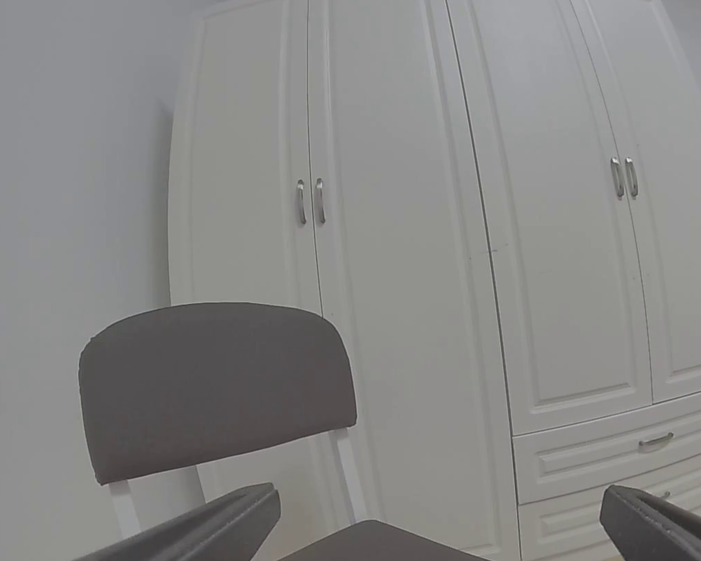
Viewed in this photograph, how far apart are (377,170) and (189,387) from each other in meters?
0.62

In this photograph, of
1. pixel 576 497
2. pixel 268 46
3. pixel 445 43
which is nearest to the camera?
pixel 576 497

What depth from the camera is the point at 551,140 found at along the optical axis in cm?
77.8

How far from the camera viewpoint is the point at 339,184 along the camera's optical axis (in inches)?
33.64

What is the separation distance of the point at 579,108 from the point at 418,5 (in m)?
0.54

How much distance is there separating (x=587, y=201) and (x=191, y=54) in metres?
1.21

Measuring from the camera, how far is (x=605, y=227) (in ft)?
2.40

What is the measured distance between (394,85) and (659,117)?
2.502 feet

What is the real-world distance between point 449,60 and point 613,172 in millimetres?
523

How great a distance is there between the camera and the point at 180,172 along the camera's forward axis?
938 millimetres

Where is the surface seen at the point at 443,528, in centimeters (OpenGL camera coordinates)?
(20.1, -60.0, -72.1)

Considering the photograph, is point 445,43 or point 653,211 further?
point 445,43

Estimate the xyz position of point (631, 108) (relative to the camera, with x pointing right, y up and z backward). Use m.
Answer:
(0.747, 0.512, -0.748)

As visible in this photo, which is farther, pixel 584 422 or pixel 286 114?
pixel 286 114

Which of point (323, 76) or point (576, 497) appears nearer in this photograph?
point (576, 497)

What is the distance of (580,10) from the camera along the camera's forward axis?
2.643ft

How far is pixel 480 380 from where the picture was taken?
2.449 ft

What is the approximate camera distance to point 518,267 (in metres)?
0.76

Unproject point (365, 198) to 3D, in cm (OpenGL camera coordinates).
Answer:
(3.3, 19.3, -83.9)

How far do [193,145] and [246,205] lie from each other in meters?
0.26

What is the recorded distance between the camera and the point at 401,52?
2.863 ft

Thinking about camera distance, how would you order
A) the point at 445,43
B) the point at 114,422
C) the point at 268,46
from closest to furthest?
the point at 114,422
the point at 445,43
the point at 268,46

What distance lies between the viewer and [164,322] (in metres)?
0.44
